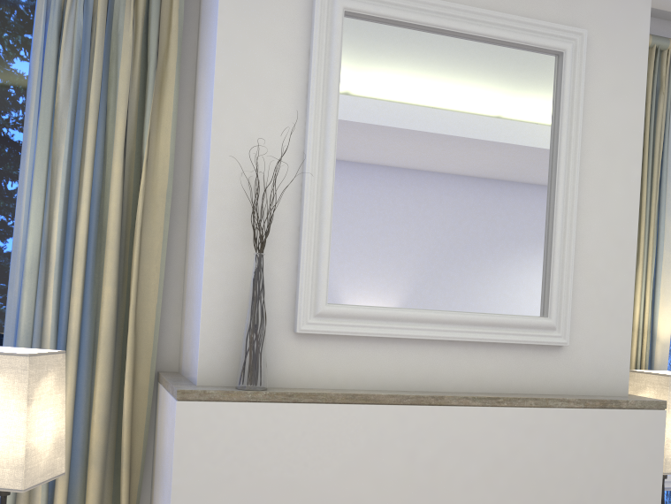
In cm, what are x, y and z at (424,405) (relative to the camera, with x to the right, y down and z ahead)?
(24, 41, 208)

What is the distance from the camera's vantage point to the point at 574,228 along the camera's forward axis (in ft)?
7.63

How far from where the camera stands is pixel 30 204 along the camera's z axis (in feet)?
7.13

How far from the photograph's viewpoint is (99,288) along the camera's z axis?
2.22 meters

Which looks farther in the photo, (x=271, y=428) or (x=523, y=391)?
(x=523, y=391)

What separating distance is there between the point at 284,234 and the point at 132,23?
0.77 m

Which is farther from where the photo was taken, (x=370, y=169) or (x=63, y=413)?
(x=370, y=169)

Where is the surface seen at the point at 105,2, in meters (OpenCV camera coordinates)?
(-0.65, -0.70, 2.27)

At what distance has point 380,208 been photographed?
216cm

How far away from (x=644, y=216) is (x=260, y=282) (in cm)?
156

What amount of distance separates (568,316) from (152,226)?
4.09 ft

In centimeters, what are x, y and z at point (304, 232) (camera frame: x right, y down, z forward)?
(-8, -5, 207)

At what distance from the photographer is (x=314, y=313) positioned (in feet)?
6.77

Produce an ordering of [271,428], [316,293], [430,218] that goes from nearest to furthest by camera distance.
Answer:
[271,428], [316,293], [430,218]

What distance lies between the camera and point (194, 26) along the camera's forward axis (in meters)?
2.43

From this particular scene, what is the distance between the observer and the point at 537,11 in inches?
92.9

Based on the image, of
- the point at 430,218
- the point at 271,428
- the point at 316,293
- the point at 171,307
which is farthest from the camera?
the point at 171,307

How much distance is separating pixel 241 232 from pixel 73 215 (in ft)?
1.79

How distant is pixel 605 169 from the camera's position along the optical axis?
2.41m

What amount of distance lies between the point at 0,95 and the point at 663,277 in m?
2.28

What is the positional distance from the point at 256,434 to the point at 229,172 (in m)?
0.67

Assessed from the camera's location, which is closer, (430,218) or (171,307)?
(430,218)

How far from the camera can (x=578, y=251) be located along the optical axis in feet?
7.75
